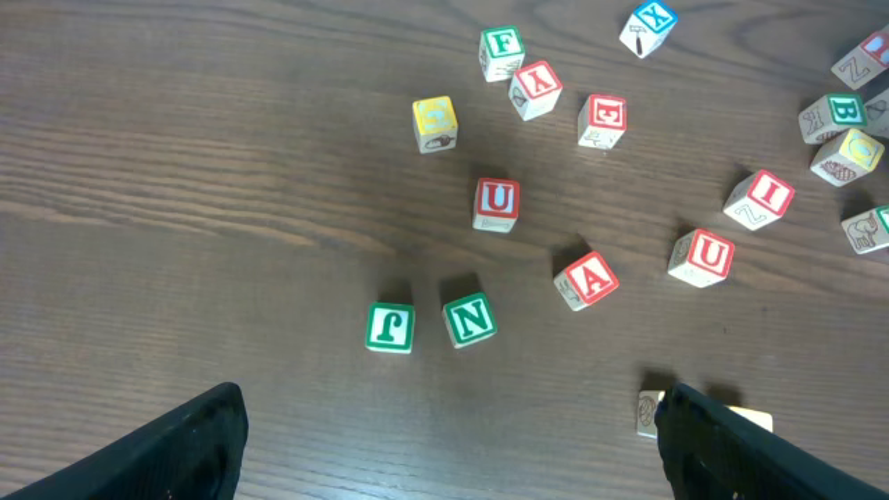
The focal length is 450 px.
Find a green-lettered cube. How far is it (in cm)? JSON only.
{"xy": [391, 321], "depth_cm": 30.2}
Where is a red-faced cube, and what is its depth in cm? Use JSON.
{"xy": [585, 282], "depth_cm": 31.6}
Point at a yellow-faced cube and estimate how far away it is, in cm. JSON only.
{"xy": [434, 110], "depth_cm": 35.0}
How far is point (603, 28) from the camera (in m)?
0.420
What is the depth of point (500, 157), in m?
0.376
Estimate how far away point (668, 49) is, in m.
0.416
